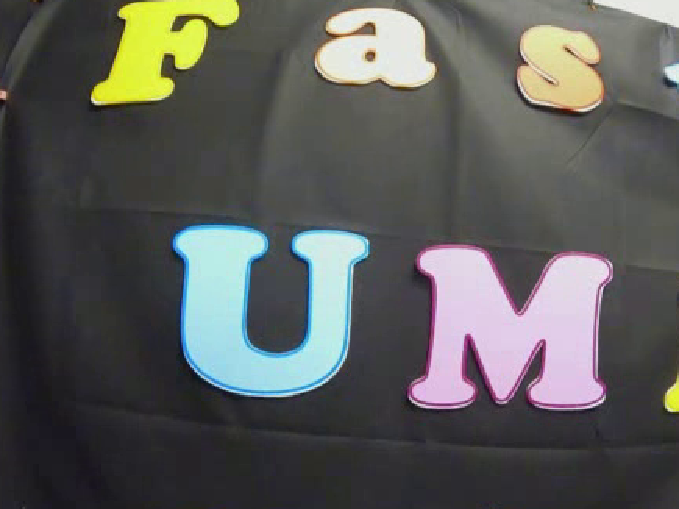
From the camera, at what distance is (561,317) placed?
81.5 centimetres

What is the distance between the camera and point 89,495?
0.734 m

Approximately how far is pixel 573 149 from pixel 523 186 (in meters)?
0.158

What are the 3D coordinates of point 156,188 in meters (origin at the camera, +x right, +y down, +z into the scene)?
(-0.336, -0.145, 0.880)

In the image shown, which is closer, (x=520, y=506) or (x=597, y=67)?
(x=520, y=506)

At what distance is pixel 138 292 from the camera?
0.830 meters

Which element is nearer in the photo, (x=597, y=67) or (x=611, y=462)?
(x=611, y=462)

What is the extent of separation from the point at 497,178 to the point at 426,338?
357 millimetres

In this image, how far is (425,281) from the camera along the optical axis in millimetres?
836

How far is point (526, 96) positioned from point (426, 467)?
0.834 m

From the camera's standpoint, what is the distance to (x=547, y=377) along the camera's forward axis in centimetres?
78.9

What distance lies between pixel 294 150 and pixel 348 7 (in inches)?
17.34

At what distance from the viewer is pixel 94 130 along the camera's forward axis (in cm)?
91.3

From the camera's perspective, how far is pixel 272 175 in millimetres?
885

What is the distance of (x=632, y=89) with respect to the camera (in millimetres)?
944

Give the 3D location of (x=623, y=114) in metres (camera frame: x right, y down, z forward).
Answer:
(0.606, -0.363, 0.925)

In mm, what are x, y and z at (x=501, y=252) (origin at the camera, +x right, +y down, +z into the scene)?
(282, -8, 847)

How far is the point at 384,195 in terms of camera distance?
875 millimetres

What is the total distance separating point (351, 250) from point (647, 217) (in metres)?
0.593

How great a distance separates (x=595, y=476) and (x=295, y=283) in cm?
67.6
